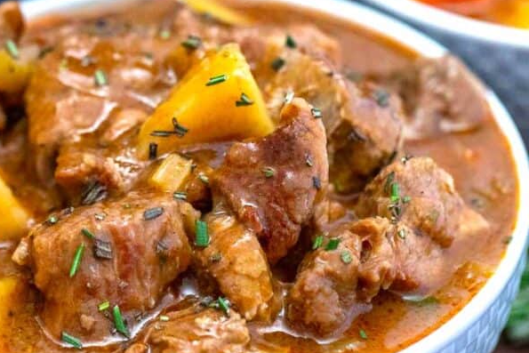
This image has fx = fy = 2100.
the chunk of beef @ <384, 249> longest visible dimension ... 45 mm.
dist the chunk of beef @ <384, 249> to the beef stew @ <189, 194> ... 44 mm.
